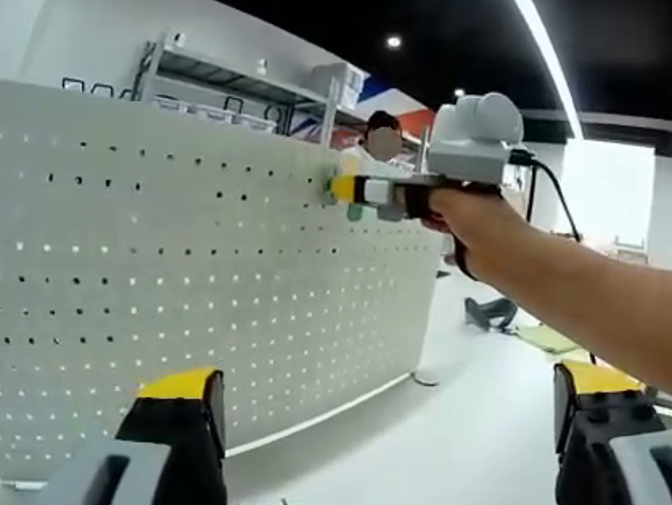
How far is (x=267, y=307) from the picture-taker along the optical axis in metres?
0.357

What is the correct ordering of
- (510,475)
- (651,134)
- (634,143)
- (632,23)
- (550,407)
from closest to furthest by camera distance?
(510,475)
(550,407)
(632,23)
(651,134)
(634,143)

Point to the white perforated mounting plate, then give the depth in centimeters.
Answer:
[137, 285], 25.4 centimeters

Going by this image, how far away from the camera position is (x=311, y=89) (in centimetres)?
300.5

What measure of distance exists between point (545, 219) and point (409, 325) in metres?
5.544

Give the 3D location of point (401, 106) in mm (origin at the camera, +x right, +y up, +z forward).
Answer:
(851, 1959, 4240)

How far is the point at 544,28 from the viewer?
178.9 cm

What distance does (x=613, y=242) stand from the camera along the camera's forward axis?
13.490ft

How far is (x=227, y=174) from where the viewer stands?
29.1cm

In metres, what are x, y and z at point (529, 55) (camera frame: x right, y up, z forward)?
(2.093, 2.150, 2.837)

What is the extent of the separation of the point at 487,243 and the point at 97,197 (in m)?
0.301

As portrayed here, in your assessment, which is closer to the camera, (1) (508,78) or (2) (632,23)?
(2) (632,23)

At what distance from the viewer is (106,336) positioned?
0.239 m

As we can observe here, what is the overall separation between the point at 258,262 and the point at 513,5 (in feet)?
10.394

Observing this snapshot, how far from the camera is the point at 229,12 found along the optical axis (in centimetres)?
233.3

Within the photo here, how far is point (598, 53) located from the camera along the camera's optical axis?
2.249 meters

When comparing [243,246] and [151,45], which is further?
[151,45]

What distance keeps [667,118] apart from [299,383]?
5.595 m
